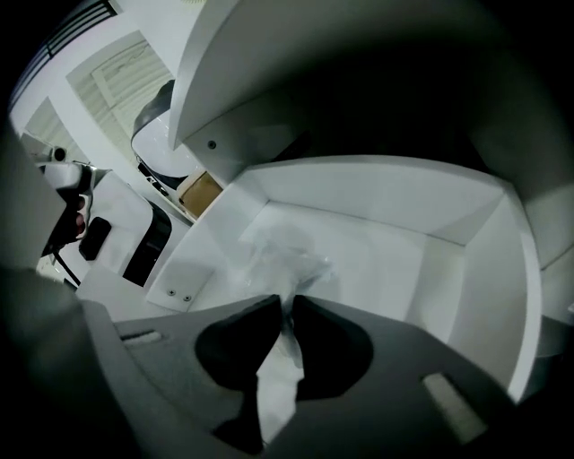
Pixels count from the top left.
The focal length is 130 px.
closest to lens, pixel 297,205 or pixel 323,216 = pixel 323,216
distance camera to pixel 338,217 = 19 centimetres
open white desk drawer (x, y) = 378,194
